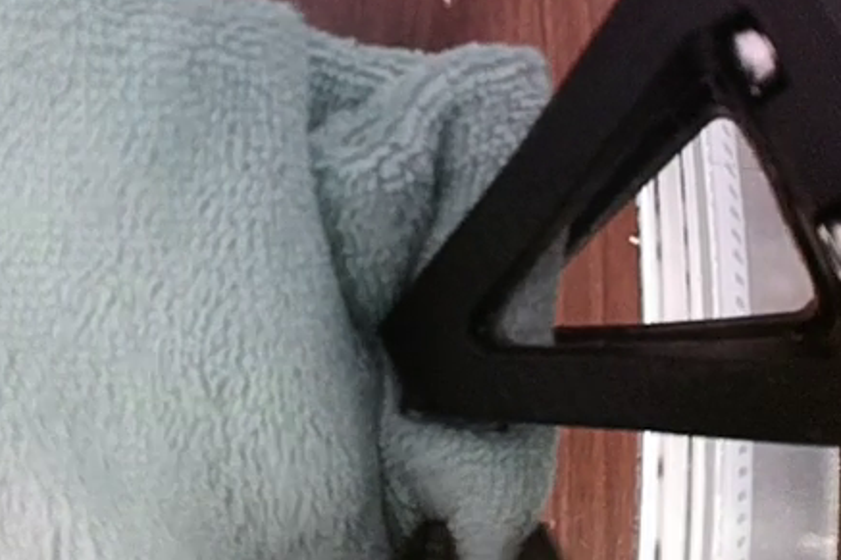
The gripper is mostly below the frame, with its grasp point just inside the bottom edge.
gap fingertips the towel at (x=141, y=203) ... 7.2 centimeters
